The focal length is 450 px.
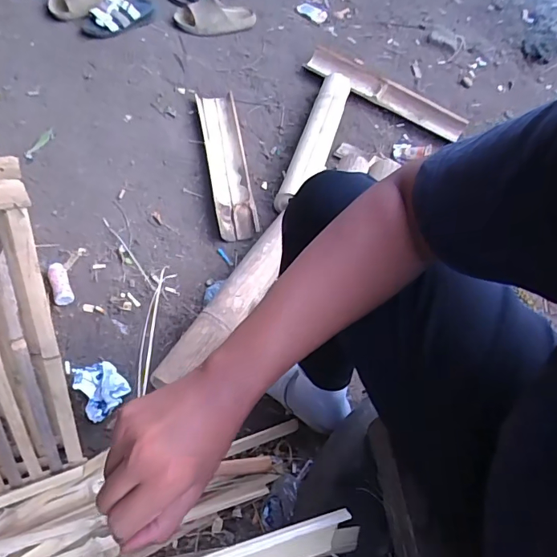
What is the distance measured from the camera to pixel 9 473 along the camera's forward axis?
2.417 ft

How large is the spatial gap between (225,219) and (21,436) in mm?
599

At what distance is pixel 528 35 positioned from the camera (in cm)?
166.1

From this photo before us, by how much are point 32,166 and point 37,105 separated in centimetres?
20.0

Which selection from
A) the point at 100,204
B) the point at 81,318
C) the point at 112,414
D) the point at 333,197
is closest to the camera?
the point at 333,197

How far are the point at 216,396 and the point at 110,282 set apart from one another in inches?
27.57

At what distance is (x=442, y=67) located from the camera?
1520 millimetres

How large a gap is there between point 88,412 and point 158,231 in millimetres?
441

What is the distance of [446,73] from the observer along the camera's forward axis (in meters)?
1.512

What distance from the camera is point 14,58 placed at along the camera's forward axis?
122.9 centimetres

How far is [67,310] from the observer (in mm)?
920

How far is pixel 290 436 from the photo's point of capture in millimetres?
850

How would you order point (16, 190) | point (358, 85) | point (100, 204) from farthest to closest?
point (358, 85), point (100, 204), point (16, 190)

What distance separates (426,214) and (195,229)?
2.555 ft

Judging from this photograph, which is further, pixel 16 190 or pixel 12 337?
pixel 12 337

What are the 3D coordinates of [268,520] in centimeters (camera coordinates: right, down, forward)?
(-1.7, 40.8, 76.2)

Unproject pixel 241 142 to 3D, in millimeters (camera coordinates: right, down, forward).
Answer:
(-100, -365, 1215)

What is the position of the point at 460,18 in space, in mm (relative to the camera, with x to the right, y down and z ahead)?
(679, -973, 1691)

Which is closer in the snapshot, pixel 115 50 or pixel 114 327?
pixel 114 327

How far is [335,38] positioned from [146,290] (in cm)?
111.7

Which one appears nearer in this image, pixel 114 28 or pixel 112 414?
pixel 112 414

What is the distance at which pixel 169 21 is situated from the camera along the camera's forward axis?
1.398m

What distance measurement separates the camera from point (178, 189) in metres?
1.121
